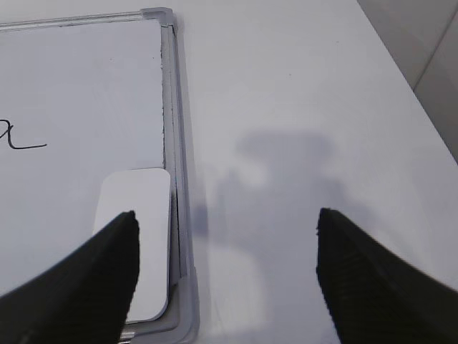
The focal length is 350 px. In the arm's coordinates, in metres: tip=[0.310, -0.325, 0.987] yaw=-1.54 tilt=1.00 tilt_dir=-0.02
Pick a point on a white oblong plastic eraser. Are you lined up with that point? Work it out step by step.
White oblong plastic eraser: at (152, 249)
Spot straight below the gripper: (208, 322)
Gap right in the picture ≈ -0.044 m
Gap up in the picture ≈ 0.045 m
Picture right, in the arm's axes = (cos(yaw), sin(yaw)) = (cos(-1.54), sin(-1.54)) = (0.031, -1.000)
Picture up, in the arm's axes = (-sin(yaw), cos(yaw)) = (1.000, 0.031)
Move = gap right * picture right + gap up * picture up = -0.044 * (0.031, -1.000) + 0.045 * (1.000, 0.031) = (0.044, 0.045) m
New position = tip + move = (0.310, -0.325) + (0.044, 0.045) = (0.354, -0.280) m
Length of the move = sqrt(0.044^2 + 0.045^2) = 0.063 m
Lined up (within 0.02 m)? 0.063 >= 0.02, so no
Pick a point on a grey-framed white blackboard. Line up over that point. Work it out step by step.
Grey-framed white blackboard: at (173, 115)
Spot straight below the gripper: (208, 322)
Gap right in the picture ≈ -0.041 m
Gap up in the picture ≈ 0.216 m
Picture right, in the arm's axes = (cos(yaw), sin(yaw)) = (cos(-1.54), sin(-1.54)) = (0.031, -1.000)
Picture up, in the arm's axes = (-sin(yaw), cos(yaw)) = (1.000, 0.031)
Move = gap right * picture right + gap up * picture up = -0.041 * (0.031, -1.000) + 0.216 * (1.000, 0.031) = (0.215, 0.048) m
New position = tip + move = (0.310, -0.325) + (0.215, 0.048) = (0.525, -0.277) m
Length of the move = sqrt(0.215^2 + 0.048^2) = 0.220 m
Lined up before moving (within 0.02 m)? 0.220 >= 0.02, so no
